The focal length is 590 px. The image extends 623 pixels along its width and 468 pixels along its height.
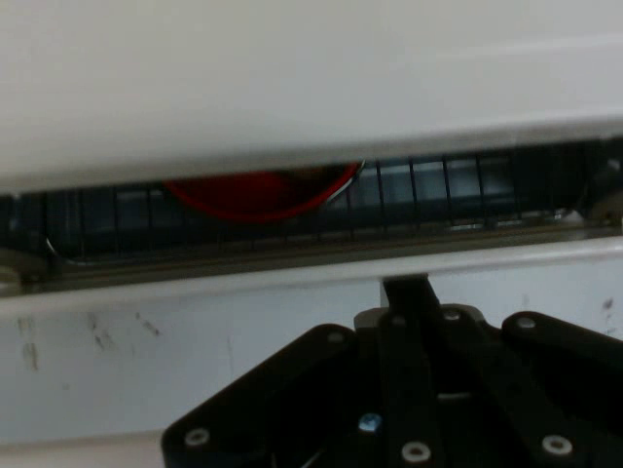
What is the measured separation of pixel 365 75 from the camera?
14.8 cm

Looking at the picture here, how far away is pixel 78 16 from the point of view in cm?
15.2

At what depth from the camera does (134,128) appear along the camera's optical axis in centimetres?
14.8

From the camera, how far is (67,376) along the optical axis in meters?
0.46

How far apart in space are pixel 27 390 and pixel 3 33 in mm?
377

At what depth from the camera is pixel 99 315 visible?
463 mm

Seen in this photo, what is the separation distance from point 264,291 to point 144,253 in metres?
0.10

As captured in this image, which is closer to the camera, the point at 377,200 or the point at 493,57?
the point at 493,57

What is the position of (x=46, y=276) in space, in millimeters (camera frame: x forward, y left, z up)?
(427, 191, -31)

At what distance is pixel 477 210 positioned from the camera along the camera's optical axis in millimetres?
454

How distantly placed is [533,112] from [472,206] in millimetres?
315

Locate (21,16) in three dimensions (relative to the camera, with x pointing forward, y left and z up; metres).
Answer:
(0.152, 0.074, 0.056)

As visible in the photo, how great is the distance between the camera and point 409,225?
453 millimetres

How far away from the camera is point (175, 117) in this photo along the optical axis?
0.15 m

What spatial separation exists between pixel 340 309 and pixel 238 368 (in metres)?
0.09

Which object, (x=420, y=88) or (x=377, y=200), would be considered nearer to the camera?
(x=420, y=88)

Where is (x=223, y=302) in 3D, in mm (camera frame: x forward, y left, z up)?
(464, 70, -55)

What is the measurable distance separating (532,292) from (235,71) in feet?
1.23

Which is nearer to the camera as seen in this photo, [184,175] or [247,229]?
[184,175]

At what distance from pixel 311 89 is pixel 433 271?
334 mm

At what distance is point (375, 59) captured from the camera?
0.488ft
